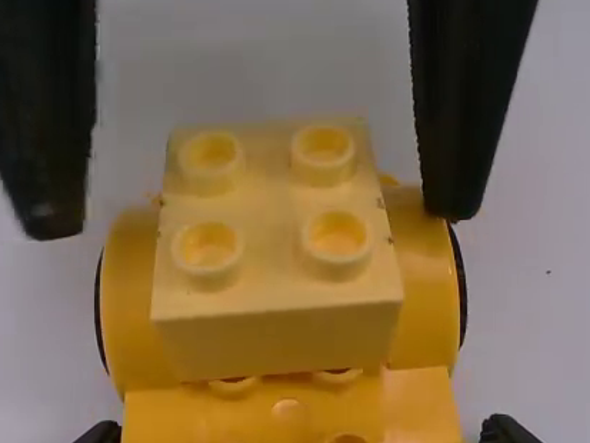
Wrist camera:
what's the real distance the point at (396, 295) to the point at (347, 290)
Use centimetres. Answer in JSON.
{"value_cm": 0.6}
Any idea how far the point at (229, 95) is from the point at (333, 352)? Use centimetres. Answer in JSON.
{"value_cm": 9.3}
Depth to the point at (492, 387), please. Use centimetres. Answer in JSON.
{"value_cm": 10.5}
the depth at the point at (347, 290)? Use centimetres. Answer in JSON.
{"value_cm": 7.0}
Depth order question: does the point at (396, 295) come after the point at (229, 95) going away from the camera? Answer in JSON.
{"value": false}
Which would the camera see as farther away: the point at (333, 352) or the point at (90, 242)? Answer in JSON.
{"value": "point at (90, 242)"}
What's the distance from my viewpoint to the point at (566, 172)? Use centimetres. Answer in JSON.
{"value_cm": 13.4}
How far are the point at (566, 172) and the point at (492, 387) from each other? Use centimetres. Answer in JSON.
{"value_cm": 5.9}
